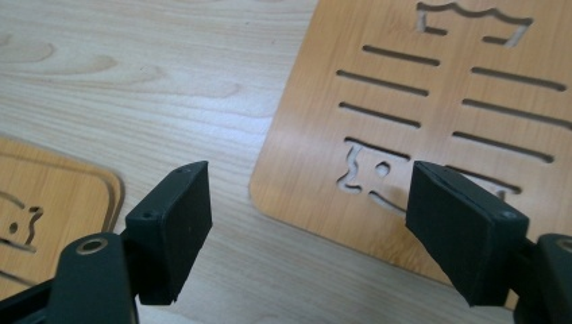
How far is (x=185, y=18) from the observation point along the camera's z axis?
0.167 metres

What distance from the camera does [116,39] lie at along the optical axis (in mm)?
175

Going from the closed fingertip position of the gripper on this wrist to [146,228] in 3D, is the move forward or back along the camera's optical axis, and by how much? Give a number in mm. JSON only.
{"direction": "back", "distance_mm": 47}

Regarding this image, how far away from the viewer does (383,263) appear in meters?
0.119

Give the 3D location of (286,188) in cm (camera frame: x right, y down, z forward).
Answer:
(0.1, 1.2, 13.4)

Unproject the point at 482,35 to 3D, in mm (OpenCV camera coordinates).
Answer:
(88, -56, 129)

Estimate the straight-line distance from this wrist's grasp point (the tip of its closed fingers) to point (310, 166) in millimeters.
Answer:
22

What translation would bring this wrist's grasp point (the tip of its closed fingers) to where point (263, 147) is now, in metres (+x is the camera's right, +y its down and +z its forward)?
(-0.019, -0.015, 0.028)

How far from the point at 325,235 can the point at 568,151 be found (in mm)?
100

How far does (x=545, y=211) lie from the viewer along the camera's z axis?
0.362 ft

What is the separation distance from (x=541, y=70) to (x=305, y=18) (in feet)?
0.350

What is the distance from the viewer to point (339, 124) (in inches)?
5.30

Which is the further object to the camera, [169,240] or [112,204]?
[112,204]

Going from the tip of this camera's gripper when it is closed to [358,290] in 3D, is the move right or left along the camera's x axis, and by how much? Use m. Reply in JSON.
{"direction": "right", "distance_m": 0.021}

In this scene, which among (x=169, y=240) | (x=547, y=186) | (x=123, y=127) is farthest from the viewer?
(x=123, y=127)

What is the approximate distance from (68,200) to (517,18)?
9.05 inches

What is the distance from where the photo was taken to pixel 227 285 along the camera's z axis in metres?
0.131

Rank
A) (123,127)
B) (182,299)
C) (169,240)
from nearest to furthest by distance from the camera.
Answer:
(169,240) < (182,299) < (123,127)

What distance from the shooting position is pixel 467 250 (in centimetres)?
7.0

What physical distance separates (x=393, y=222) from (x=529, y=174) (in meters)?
0.055

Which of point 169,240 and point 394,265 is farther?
point 394,265

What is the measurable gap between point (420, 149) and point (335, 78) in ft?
0.165

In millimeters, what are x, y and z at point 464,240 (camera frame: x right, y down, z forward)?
(44, 19, 71)

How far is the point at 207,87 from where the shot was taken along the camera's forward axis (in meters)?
0.154

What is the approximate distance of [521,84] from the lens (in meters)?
0.121

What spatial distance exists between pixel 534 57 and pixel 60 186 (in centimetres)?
23.3

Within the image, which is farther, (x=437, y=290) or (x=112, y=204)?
(x=112, y=204)
